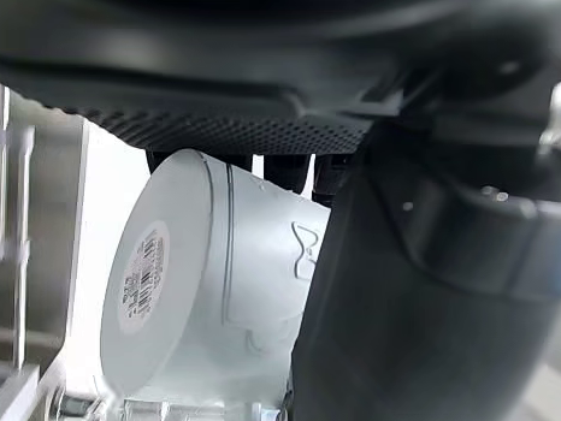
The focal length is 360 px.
Q: Find the depth of the point at (470, 217).
[A] 5.4 in [B] 9.2 in [C] 3.2 in [D] 1.8 in
A: D
Q: the depth at the point at (228, 227)?
[A] 3.3 in [B] 5.1 in
A: A
Q: What's the range from the camera to the point at (255, 249)?
[A] 3.4 in [B] 1.7 in
A: A
